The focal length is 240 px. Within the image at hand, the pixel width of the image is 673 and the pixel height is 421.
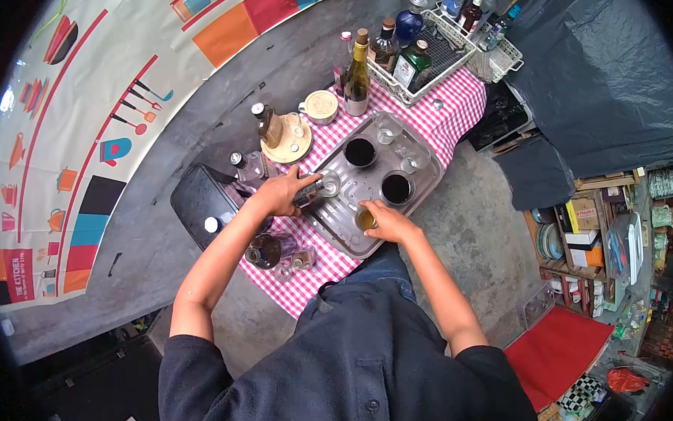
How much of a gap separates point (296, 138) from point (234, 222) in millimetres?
361

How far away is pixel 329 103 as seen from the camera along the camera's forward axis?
65.1 cm

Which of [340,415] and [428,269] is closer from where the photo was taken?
[340,415]

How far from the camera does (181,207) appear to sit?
1.537 feet

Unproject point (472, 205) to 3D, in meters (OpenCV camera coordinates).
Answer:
(0.896, -0.036, 1.363)

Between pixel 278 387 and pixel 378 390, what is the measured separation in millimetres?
108

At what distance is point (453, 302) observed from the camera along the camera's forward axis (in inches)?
14.74

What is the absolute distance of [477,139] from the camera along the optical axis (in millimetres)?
1259

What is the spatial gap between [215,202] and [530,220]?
190.4cm

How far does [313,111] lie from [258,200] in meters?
0.358

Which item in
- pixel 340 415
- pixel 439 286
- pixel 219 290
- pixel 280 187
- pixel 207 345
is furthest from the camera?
pixel 280 187

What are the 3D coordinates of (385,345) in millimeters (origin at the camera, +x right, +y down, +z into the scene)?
(59, 168, 252)

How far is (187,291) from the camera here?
0.313 meters

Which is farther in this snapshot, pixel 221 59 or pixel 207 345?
pixel 221 59

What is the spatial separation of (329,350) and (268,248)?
29.9 cm

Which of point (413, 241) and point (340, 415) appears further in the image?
point (413, 241)

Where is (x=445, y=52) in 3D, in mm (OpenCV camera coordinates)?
(403, -605, 673)

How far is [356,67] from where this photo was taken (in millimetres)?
495

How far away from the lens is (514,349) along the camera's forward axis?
45.40 inches

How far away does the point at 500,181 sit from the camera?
1.371m

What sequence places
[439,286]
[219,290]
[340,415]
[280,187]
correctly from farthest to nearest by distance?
[280,187]
[439,286]
[219,290]
[340,415]

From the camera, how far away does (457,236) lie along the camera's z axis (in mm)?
1366

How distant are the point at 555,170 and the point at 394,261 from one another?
3.742ft
